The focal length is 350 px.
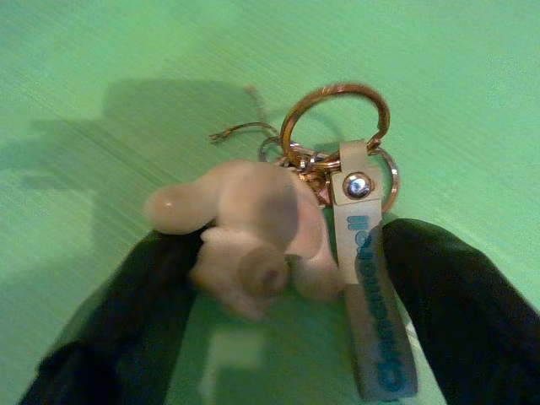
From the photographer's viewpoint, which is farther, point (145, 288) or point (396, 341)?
point (396, 341)

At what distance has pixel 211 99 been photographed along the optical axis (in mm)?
120

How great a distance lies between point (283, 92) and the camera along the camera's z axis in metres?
0.12

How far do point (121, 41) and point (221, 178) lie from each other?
0.222 ft

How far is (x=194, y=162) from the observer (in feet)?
0.37

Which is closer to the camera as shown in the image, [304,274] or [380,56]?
[304,274]

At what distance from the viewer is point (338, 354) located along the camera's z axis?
0.318ft

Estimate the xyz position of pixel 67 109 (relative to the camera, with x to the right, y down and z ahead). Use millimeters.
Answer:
(-70, -32, 116)

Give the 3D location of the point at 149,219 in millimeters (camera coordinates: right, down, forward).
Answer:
(-29, 4, 81)

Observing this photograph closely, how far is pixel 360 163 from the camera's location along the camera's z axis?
10.4 cm

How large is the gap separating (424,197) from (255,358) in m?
0.07

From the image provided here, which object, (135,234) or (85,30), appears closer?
(135,234)

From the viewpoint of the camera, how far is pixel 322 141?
0.381 ft

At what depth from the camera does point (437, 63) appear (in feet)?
0.42

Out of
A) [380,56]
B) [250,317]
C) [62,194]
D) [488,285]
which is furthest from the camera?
[380,56]

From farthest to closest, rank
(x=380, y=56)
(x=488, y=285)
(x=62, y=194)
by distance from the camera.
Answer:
(x=380, y=56), (x=62, y=194), (x=488, y=285)

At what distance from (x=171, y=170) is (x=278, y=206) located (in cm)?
3.9

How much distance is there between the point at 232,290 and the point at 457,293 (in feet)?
0.16

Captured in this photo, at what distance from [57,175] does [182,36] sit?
65mm

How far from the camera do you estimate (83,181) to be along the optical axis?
0.358ft

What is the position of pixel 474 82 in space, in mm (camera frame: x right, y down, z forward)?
(75, -45, 127)

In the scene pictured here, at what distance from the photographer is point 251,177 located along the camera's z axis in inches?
4.38

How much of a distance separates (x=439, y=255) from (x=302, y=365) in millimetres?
49
